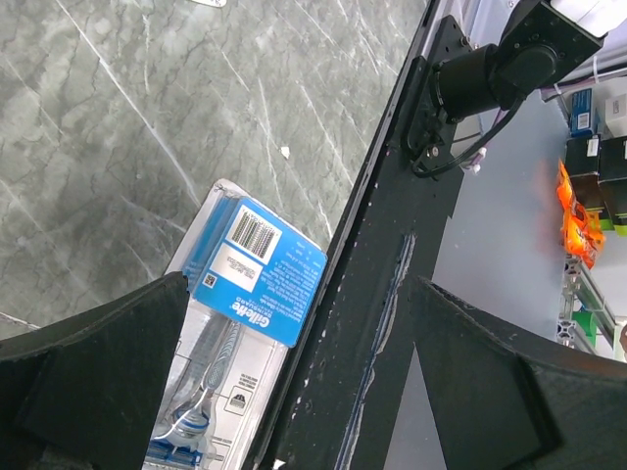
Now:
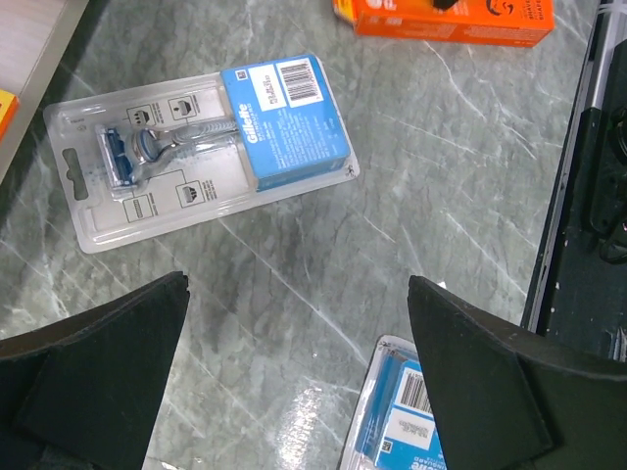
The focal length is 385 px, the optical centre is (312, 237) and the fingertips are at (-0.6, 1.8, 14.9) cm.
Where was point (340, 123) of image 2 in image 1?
out of view
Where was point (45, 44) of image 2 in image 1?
out of view
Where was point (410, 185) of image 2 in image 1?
[273, 43]
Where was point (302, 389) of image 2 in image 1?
[116, 210]
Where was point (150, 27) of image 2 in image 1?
out of view
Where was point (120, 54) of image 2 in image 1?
out of view
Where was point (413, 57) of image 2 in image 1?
out of view
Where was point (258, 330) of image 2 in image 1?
[67, 123]
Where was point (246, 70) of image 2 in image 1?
out of view
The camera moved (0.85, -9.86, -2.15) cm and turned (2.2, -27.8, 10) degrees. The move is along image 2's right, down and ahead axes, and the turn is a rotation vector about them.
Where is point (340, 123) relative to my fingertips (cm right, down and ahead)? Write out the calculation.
Same point in image 1: out of view, so can't triangulate
Depth by eye ≈ 29.5 cm
Right of the camera = (x - centre x) × depth / focal length = (340 - 312) × 29.5 / 385 = 2.1 cm
Down from the camera = (y - centre y) × depth / focal length = (123 - 237) × 29.5 / 385 = -8.7 cm
Offset = (right, down, depth) - fingertips = (2.1, -8.7, 29.5) - (-0.6, 1.8, 14.9) = (2.7, -10.5, 14.6) cm
Would the fingertips close on that exact spot? no
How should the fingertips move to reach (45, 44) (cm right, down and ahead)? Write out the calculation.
Same point in image 1: out of view, so can't triangulate
Depth by eye ≈ 19.5 cm
Right of the camera ≈ -13.7 cm
Down from the camera ≈ -9.9 cm
Offset = (right, down, depth) - fingertips = (-13.7, -9.9, 19.5) - (-0.6, 1.8, 14.9) = (-13.1, -11.7, 4.6) cm
Would the fingertips close on that exact spot? no
